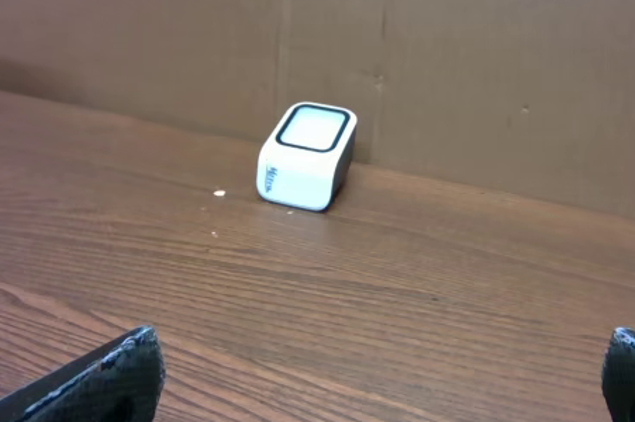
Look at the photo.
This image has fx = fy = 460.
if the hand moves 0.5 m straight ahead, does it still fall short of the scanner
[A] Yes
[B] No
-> [B] No
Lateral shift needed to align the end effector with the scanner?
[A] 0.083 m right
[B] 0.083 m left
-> [B] 0.083 m left
